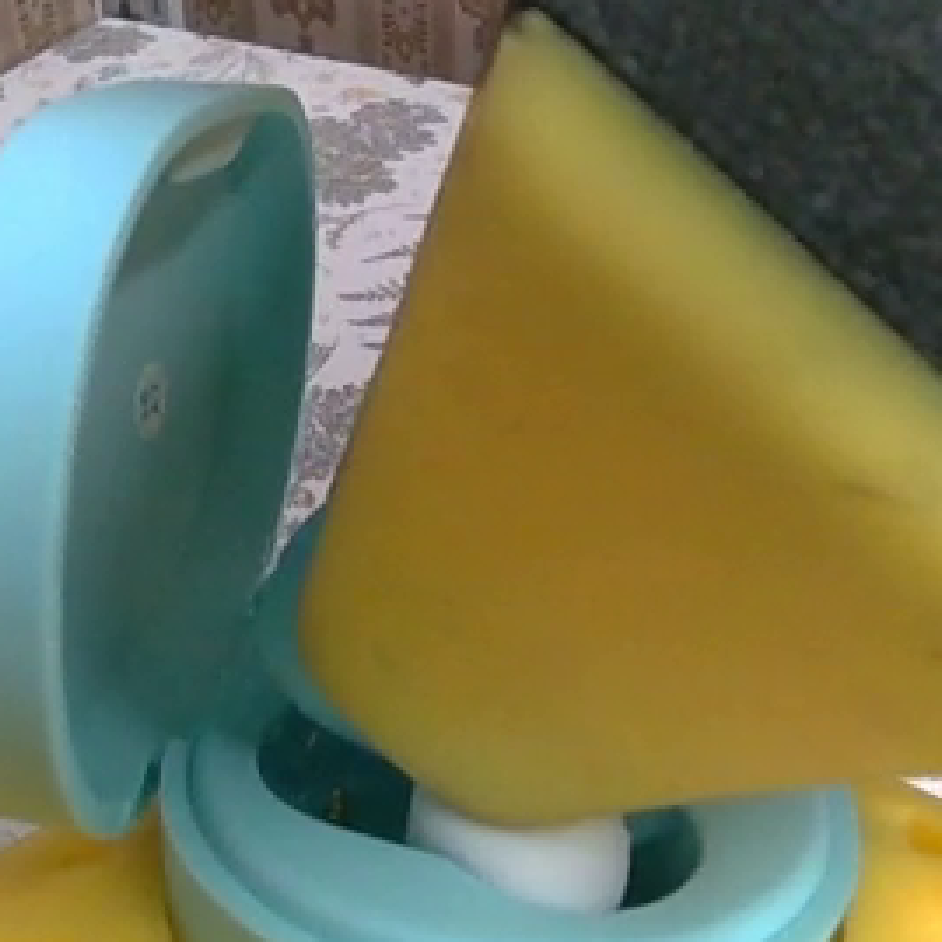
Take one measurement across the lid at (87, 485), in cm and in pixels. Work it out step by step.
True size ≈ 3.7 cm
Endpoints: (36, 820), (150, 82)
Apparent size = √((150 - 36)² + (820 - 82)²) = 747 px
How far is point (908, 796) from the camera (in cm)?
8.2
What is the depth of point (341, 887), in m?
0.064
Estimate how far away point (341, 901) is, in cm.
6.3
